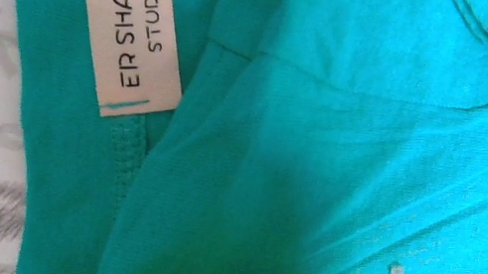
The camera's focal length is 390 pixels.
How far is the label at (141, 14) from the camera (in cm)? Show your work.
True span ≈ 1.6 cm
Edge pixels: (89, 19), (172, 12)
Span in the image = √((172 − 89)² + (19 − 12)²) = 83 px
Distance = focal length × true span / span in the image = 390 × 1.6 / 83 = 7.5 cm
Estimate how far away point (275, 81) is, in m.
0.083
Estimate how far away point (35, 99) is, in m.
0.076
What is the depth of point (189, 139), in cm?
8.3
